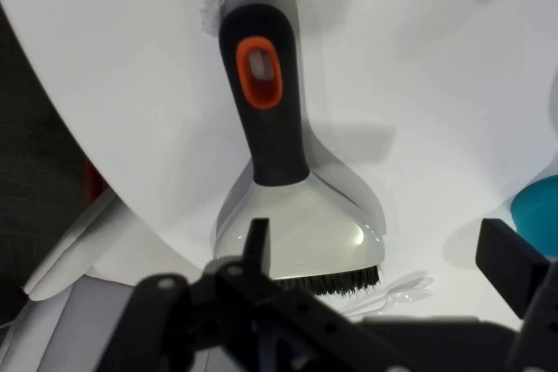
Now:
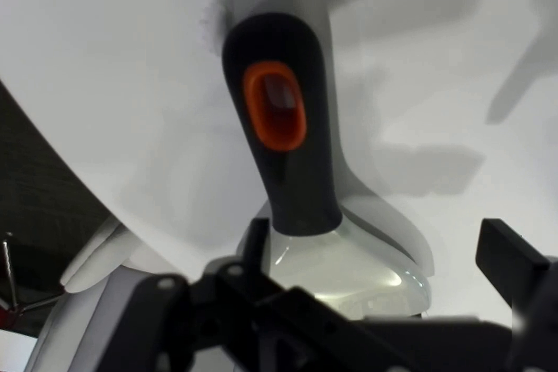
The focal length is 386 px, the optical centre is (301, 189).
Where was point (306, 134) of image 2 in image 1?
[282, 94]
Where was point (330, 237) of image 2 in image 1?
[301, 187]
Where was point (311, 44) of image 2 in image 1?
[285, 25]
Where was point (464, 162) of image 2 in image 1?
[401, 126]
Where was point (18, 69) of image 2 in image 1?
[44, 49]
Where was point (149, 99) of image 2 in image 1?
[152, 75]
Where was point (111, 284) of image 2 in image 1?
[75, 294]
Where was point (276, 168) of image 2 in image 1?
[258, 124]
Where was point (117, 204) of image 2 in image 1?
[115, 173]
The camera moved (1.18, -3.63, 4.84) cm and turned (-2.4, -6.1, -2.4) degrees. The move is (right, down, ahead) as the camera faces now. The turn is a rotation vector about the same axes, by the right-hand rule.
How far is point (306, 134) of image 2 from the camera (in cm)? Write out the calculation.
Same point in image 1: (282, 94)
Lens distortion: small
Without the rotation = (282, 94) rotated by (2.4, 6.1, 2.4) degrees = (328, 77)
Shift in y = 77 - 134 = -57 px
Pixels from centre = 77 - 189 = -112 px
Depth = (focal length · move down - pixels from centre · move ahead) / shift = (386 · (-3.63) - (-112) · 4.84) / (-57) = (-1401.18 - (-542.08)) / (-57) = -859.1 / (-57) = 15.1 cm
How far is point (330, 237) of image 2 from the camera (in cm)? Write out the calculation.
Same point in image 1: (301, 187)
Lens distortion: small
Without the rotation = (301, 187) rotated by (2.4, 6.1, 2.4) degrees = (343, 172)
Shift in y = 172 - 237 = -65 px
Pixels from centre = 172 - 189 = -17 px
Depth = (focal length · move down - pixels from centre · move ahead) / shift = (386 · (-3.63) - (-17) · 4.84) / (-65) = (-1401.18 - (-82.28)) / (-65) = -1318.9 / (-65) = 20.3 cm
